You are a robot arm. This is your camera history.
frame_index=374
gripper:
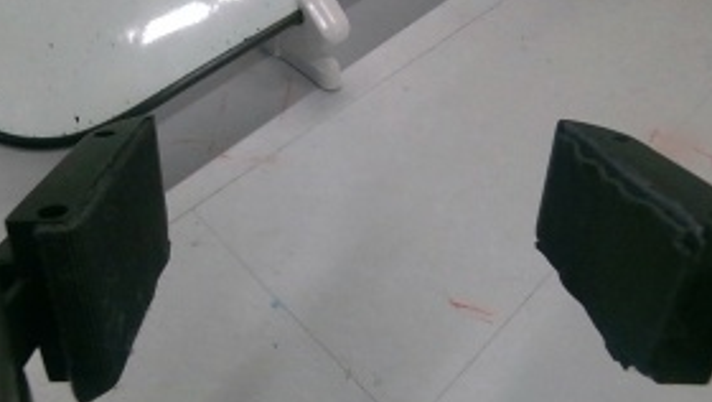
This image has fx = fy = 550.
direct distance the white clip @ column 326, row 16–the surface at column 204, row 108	55 mm
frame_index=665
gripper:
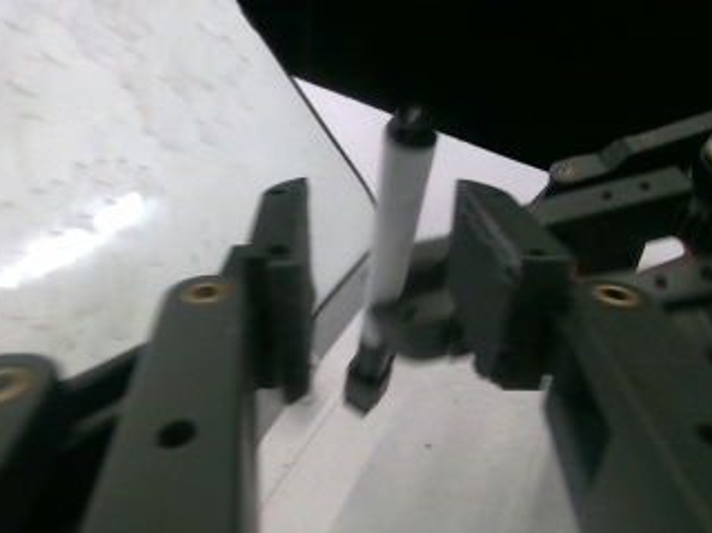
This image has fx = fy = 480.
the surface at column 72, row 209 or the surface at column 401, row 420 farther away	the surface at column 401, row 420
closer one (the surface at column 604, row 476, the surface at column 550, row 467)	the surface at column 604, row 476
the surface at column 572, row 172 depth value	157 mm
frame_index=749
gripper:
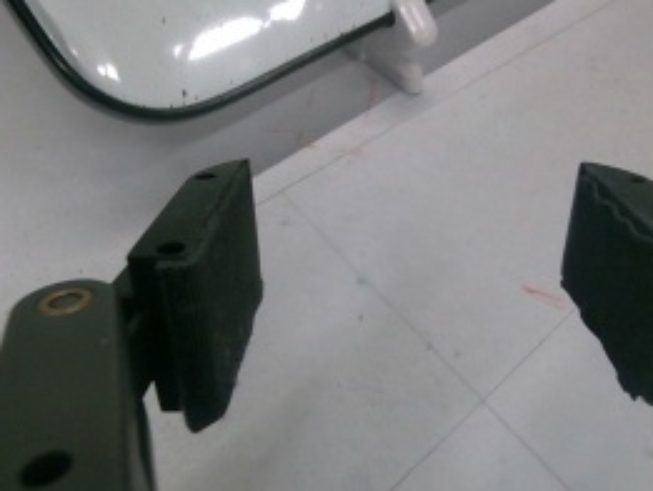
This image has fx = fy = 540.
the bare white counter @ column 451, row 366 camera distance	153 mm
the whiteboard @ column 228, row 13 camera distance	166 mm
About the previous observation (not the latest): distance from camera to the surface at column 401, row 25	971 mm
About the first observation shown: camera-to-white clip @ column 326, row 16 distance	185 mm
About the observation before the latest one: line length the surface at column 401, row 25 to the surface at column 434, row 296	977 mm
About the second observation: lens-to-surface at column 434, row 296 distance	133 mm
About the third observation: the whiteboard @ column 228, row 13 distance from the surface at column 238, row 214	91 mm
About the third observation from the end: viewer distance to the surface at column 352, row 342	156 mm
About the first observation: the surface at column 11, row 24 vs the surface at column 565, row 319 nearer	the surface at column 11, row 24
